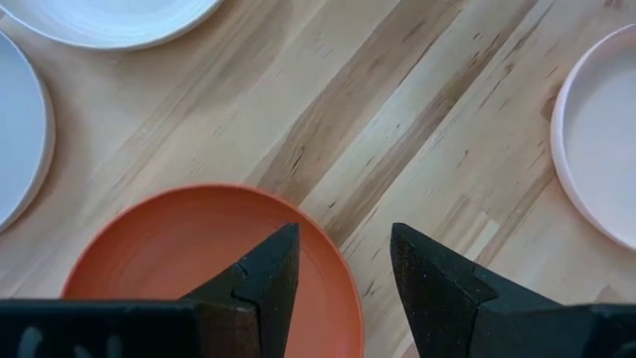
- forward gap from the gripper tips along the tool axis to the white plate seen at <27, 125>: 0.139m
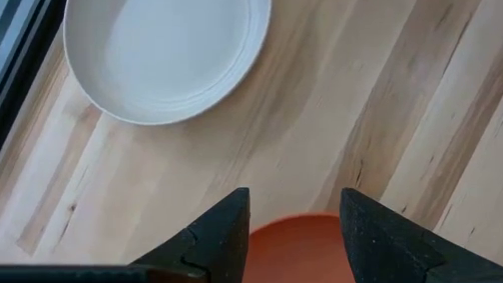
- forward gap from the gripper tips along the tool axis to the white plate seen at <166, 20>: 0.236m
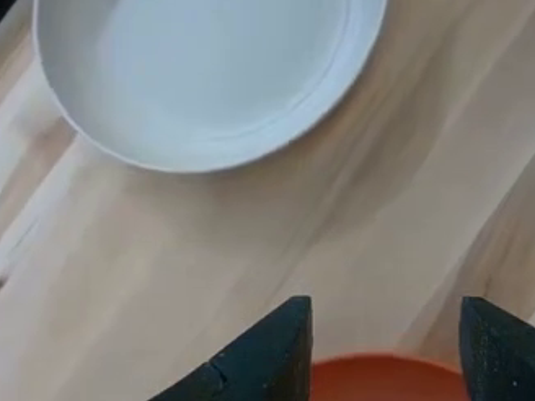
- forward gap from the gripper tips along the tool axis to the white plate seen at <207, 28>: 0.233m
